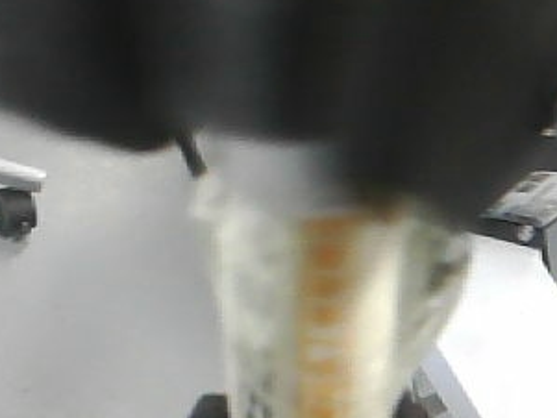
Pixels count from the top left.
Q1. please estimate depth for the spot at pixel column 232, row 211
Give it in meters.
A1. 0.088

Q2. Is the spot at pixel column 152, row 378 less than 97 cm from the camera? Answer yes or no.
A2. no

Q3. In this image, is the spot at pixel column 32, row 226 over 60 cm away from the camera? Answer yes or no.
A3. yes

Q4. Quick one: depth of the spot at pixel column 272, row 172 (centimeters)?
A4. 8.1

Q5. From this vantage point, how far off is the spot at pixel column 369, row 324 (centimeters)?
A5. 9.2

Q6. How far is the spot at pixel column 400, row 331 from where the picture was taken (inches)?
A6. 3.8

